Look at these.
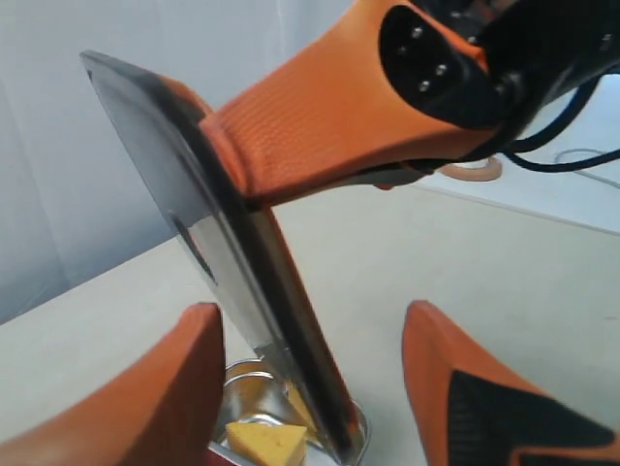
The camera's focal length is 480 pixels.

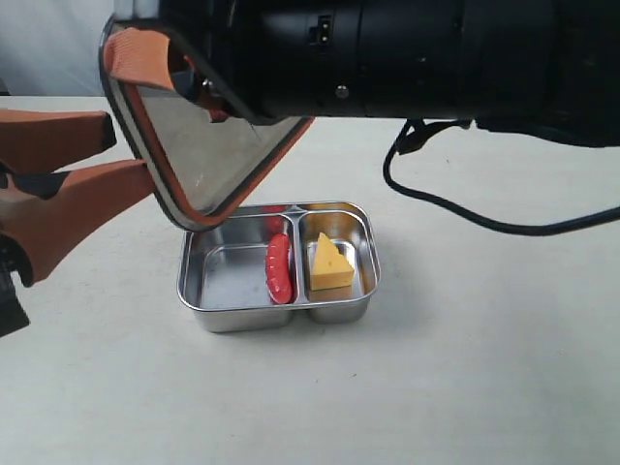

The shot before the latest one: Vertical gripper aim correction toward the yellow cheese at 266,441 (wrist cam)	down
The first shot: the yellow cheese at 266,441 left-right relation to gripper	left
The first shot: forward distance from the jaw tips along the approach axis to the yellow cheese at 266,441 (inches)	8.4
